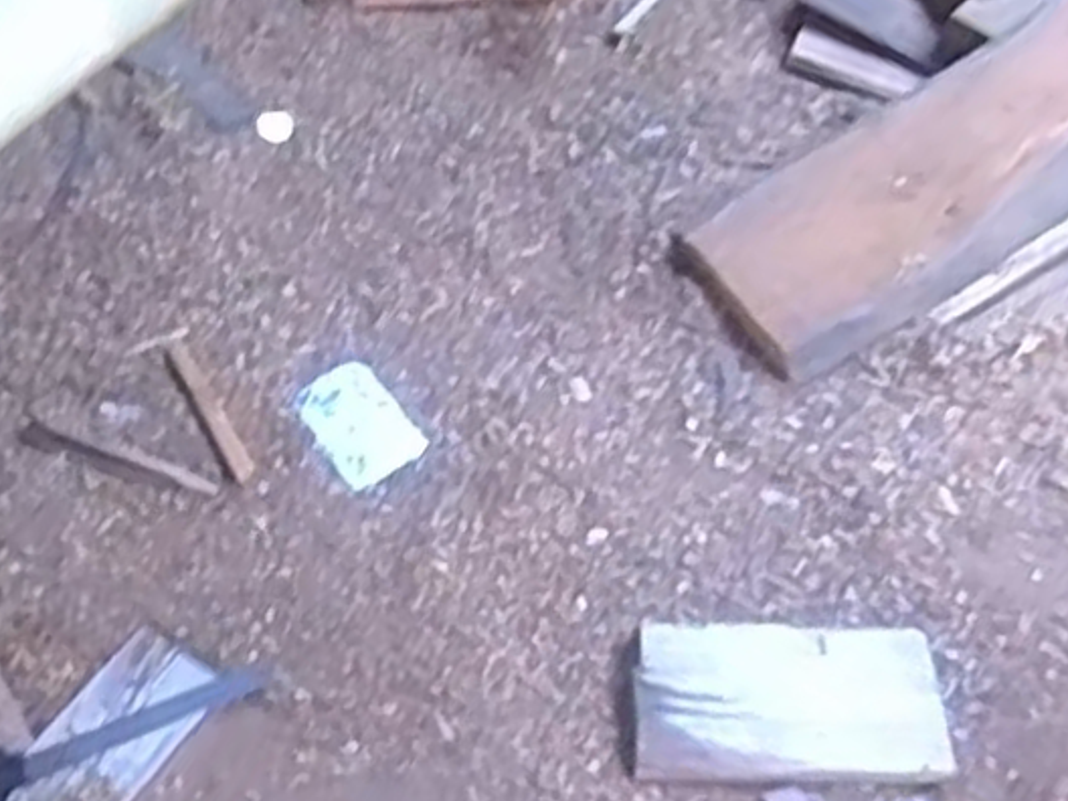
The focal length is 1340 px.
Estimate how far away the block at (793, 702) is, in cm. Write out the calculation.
Endpoints: (629, 702), (945, 704)
Real size ≈ 26.0 cm
Apparent size = sqrt((945 - 629)^2 + (704 - 702)^2) = 316 px
Distance = focal length * real size / apparent size = 1340 * 26.0 / 316 = 110.3 cm
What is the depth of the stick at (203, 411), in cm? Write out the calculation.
Endpoints: (169, 340), (250, 484)
Real size ≈ 15.1 cm
Apparent size = sqrt((250 - 169)^2 + (484 - 340)^2) = 165 px
Distance = focal length * real size / apparent size = 1340 * 15.1 / 165 = 122.6 cm
